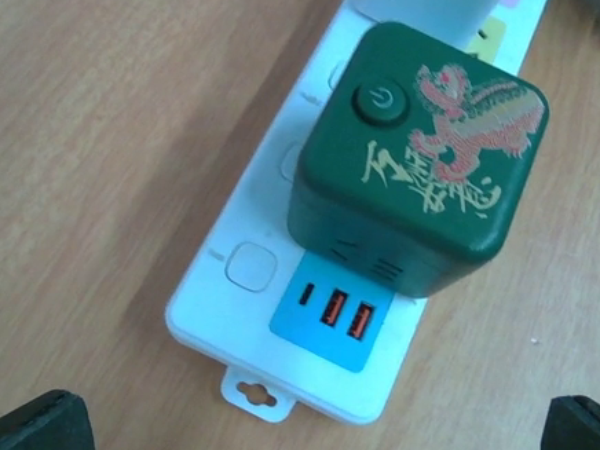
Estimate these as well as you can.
[request] Taking 100 millimeters as the threshold, is the spot at x=128, y=141 beyond it from the camera? (yes/no)
[reply] yes
[request] Nearer to camera: the spot at x=284, y=149, or the spot at x=376, y=152?
[reply] the spot at x=376, y=152
[request] What depth would a depth sensor at the camera report for the dark green cube seen at x=423, y=169?
[reply] 134 millimeters
